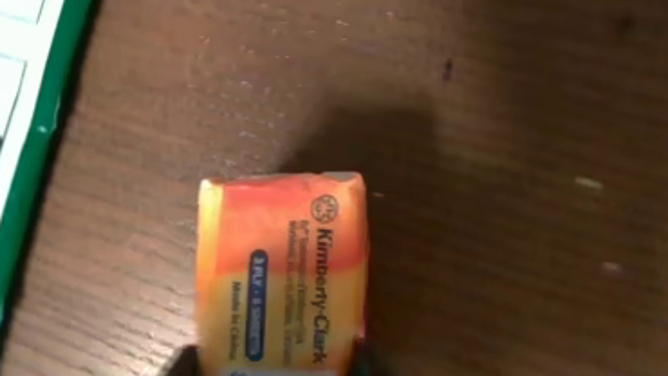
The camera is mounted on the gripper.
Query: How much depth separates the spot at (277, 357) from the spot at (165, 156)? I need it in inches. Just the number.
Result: 2.2
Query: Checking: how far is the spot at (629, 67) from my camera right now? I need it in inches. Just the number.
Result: 5.3
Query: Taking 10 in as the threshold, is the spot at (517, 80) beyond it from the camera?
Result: Nope.
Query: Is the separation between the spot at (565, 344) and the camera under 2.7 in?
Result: Nope.
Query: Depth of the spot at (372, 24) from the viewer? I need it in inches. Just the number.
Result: 5.4
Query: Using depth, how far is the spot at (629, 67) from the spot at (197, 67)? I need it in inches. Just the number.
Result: 3.8
